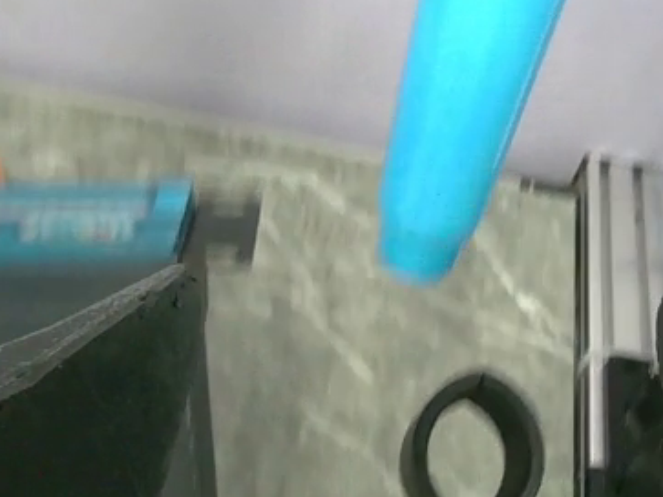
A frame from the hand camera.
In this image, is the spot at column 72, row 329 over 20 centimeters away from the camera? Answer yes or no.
No
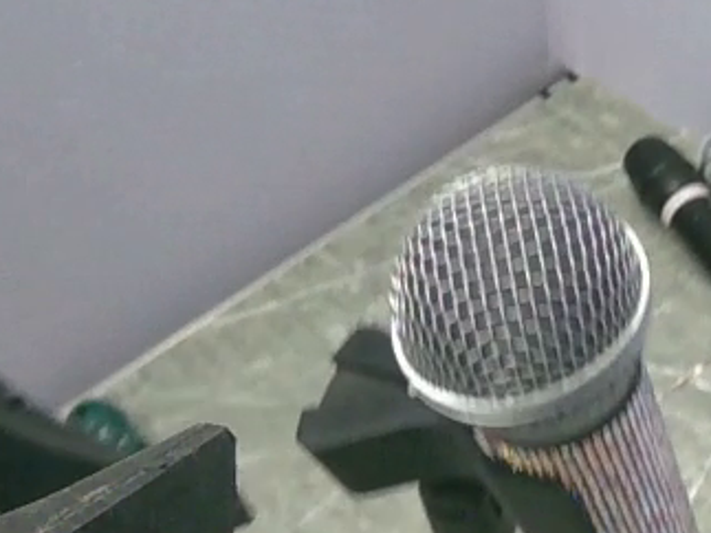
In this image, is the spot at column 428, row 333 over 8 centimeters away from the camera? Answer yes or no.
Yes
